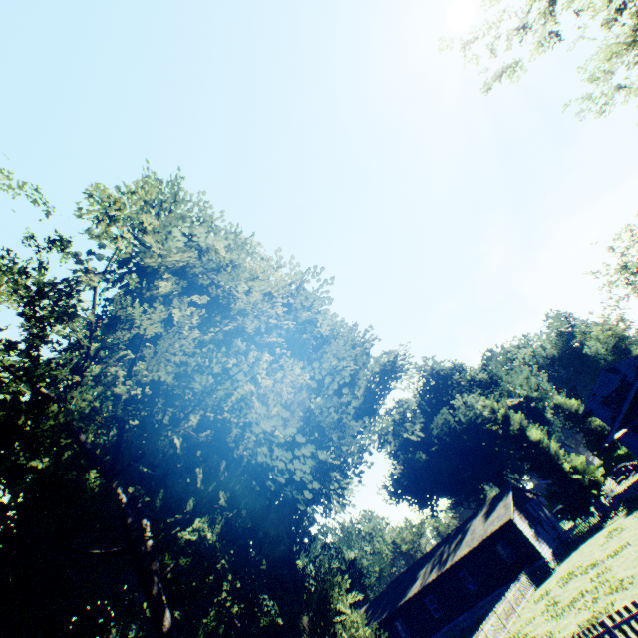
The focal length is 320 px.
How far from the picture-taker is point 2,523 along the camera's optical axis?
1113 cm

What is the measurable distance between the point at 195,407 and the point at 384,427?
31266 millimetres

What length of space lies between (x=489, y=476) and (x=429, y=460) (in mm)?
8639

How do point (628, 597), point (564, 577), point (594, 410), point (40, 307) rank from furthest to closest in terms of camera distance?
point (594, 410)
point (564, 577)
point (628, 597)
point (40, 307)

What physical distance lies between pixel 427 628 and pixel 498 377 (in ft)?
128

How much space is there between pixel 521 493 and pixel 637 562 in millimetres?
21001

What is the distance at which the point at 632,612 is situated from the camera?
930cm

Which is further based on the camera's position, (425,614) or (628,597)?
(425,614)

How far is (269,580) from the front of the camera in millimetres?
21766

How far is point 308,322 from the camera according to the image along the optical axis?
27.1m

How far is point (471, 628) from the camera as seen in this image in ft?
97.4

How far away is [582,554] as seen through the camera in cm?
2542

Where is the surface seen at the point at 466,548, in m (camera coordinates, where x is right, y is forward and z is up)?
(14.17, 30.75, -22.15)

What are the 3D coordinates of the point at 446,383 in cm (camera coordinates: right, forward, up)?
(2252, 5653, -1139)

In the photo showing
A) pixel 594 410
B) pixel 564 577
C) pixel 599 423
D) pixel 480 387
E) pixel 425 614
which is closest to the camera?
pixel 564 577

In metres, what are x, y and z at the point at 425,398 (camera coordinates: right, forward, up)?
(19.31, 58.03, -14.42)

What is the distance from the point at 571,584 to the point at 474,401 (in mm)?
26806

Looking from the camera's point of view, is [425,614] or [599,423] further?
[599,423]

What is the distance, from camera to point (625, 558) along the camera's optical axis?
18.1 metres

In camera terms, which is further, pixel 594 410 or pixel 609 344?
pixel 609 344

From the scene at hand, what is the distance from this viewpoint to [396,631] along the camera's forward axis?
34.3 m

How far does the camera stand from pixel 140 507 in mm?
12211

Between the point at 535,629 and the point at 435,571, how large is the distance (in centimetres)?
1658
